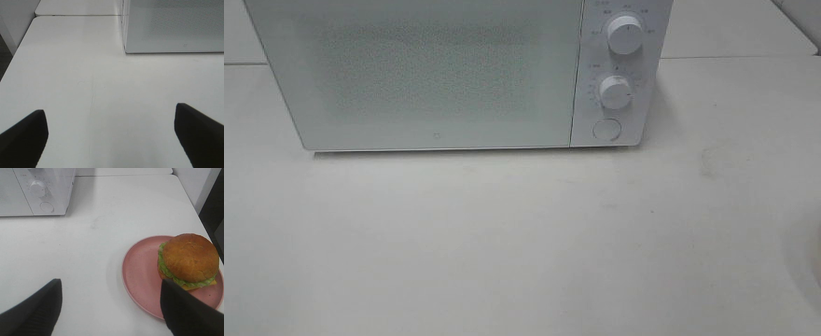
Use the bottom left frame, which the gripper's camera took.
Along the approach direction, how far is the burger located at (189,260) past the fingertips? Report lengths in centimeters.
Close to 17.8cm.

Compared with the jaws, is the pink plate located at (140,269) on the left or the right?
Going by the photo, right.

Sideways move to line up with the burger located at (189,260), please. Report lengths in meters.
0.142m to the right.

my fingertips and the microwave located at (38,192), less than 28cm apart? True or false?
false

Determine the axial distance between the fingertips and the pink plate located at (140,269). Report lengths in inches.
Approx. 9.9in.

